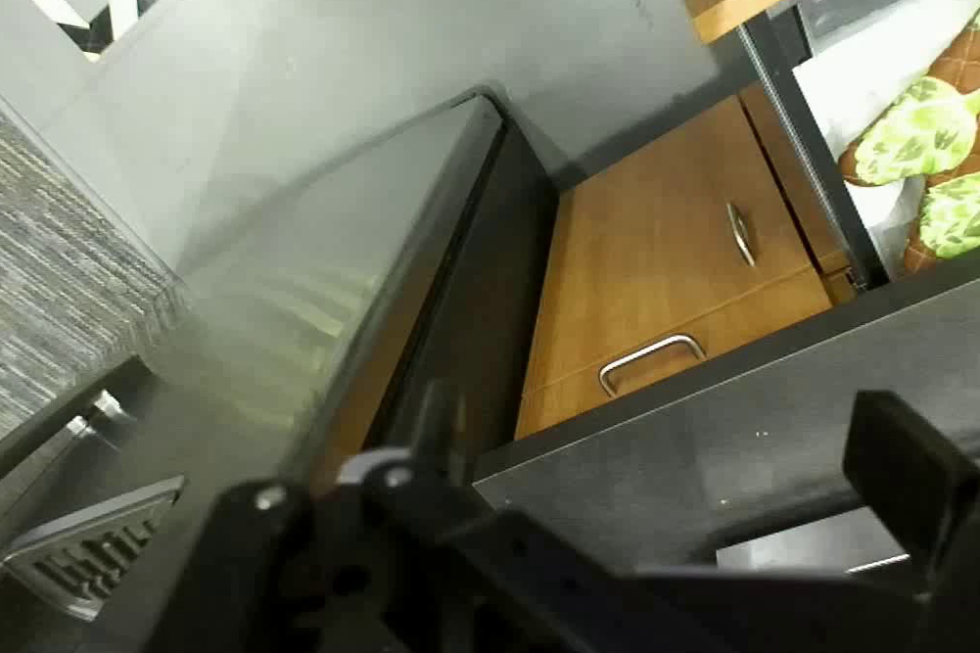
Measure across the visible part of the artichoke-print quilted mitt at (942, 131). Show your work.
Real span ≈ 6.6 cm
Edges: (902, 94), (967, 153)
Apparent span = √((967 − 902)² + (153 − 94)²) = 88 px
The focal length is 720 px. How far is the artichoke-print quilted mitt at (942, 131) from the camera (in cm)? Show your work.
Distance = focal length × real span / apparent span = 720 × 6.6 / 88 = 54.0 cm
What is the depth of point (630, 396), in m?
0.632
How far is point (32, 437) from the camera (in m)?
0.710
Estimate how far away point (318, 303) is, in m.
0.761
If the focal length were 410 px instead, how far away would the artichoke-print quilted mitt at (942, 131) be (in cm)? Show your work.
Distance = focal length × real span / apparent span = 410 × 6.6 / 88 = 30.8 cm
